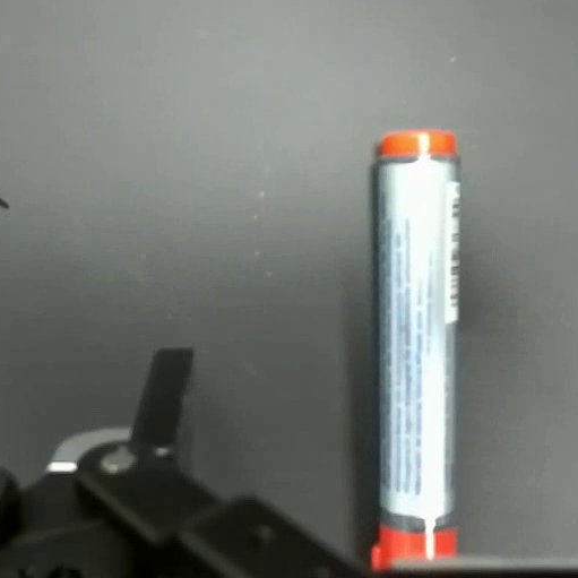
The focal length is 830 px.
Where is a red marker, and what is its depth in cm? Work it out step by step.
Location: (416, 336)
Edge pixels: (374, 349), (456, 350)
Size in the image = √((456 − 374)² + (350 − 349)²) = 82 px
Actual size ≈ 2.0 cm
Depth = focal length × actual size ÷ size in the image = 830 × 2.0 ÷ 82 = 20.2 cm
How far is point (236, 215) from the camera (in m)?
0.210
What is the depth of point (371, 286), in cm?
21.2
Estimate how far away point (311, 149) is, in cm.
20.9
